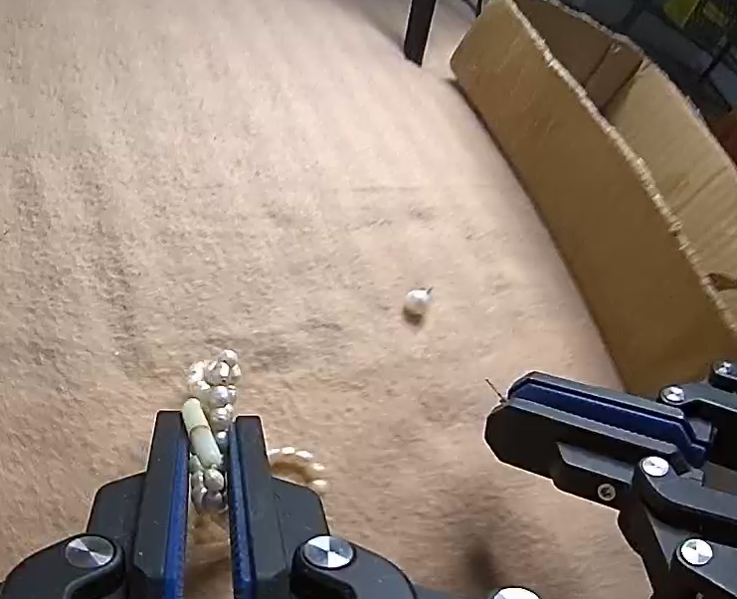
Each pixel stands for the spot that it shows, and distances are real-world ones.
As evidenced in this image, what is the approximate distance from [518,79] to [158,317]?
0.728ft

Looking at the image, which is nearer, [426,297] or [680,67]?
[426,297]

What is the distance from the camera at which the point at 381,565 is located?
0.266 feet

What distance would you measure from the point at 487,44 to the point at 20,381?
286mm

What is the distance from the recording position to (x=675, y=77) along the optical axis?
2.298 metres

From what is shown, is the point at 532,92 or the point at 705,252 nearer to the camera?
the point at 532,92

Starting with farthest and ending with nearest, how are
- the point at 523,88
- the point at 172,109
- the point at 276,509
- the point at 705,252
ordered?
the point at 705,252, the point at 523,88, the point at 172,109, the point at 276,509

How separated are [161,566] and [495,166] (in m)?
0.273

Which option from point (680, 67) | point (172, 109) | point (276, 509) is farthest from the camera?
point (680, 67)

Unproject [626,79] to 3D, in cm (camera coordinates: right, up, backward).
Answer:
(20.2, 15.6, -41.1)

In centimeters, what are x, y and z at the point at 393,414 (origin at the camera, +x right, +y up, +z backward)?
(0.8, -3.5, -18.7)

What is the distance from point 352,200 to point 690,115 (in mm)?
292

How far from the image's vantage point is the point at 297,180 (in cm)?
22.7

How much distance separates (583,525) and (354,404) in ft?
0.327

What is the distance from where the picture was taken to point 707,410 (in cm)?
15.5

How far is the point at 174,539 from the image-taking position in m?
0.080

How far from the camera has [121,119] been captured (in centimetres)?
20.1

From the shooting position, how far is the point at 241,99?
0.240 metres

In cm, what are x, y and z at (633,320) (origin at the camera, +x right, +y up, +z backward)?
(11.7, -1.0, -25.1)

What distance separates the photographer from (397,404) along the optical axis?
190mm

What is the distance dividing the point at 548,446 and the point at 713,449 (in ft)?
0.172

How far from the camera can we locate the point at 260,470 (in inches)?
4.01
